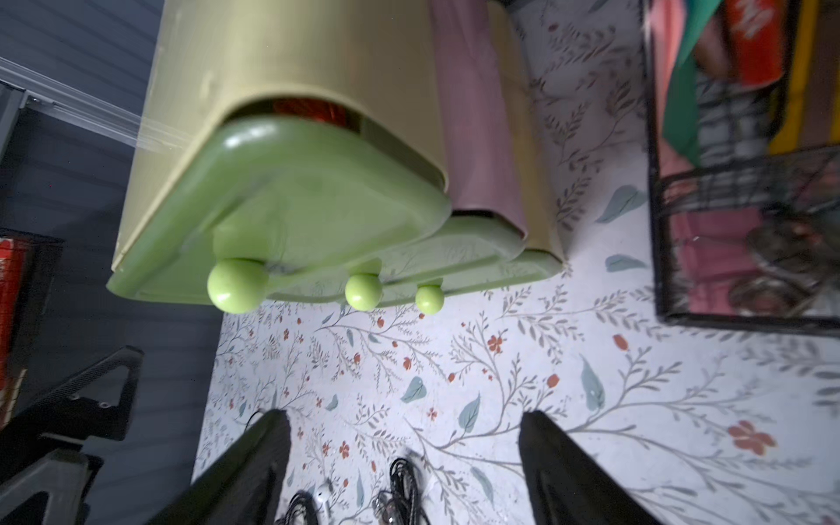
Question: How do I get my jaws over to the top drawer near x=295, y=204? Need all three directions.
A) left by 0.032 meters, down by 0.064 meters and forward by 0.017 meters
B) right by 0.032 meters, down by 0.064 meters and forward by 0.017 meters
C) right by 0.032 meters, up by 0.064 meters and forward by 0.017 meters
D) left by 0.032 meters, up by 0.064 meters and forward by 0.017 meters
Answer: D

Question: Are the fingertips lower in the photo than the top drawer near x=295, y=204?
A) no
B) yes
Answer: B

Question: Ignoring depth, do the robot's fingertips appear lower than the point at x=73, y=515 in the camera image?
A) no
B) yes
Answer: A

